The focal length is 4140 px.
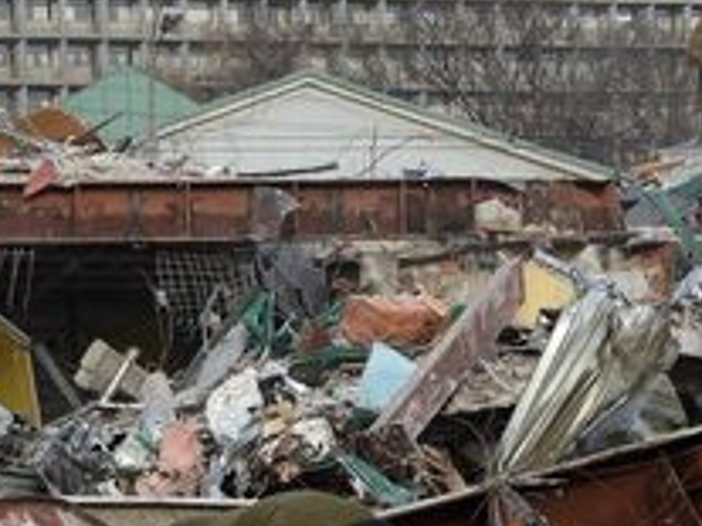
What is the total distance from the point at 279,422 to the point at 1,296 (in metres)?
7.22

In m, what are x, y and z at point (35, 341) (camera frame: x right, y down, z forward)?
(-2.31, 0.57, 30.57)

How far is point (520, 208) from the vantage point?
1137 inches

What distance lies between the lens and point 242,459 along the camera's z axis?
22.3m

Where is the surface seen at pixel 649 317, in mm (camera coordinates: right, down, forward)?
(1509, 274, 20913)

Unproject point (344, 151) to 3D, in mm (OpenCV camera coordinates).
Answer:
(-73, -1230, 45627)

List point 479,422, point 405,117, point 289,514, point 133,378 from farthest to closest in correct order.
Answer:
point 405,117 → point 133,378 → point 479,422 → point 289,514

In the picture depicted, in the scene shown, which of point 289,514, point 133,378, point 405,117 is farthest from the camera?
point 405,117

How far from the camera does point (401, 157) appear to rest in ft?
144

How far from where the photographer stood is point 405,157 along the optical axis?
43.6m

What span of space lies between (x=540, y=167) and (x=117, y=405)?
52.2ft

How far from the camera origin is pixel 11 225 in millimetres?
28358

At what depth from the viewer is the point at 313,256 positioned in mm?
28394

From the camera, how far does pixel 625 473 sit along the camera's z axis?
57.9 ft

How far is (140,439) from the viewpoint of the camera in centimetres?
2385

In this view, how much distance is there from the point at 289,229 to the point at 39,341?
3047 millimetres

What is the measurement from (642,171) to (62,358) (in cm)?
665

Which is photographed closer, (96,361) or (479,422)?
(479,422)

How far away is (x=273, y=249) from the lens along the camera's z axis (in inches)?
1121

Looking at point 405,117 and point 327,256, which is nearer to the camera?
point 327,256

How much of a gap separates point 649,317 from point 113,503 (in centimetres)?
331

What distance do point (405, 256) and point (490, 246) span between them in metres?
0.69

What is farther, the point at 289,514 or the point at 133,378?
the point at 133,378
